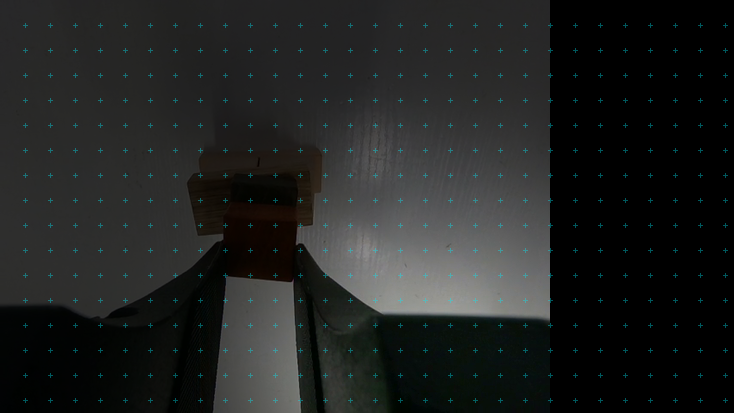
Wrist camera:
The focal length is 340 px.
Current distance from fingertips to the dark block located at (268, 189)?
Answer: about 26 mm
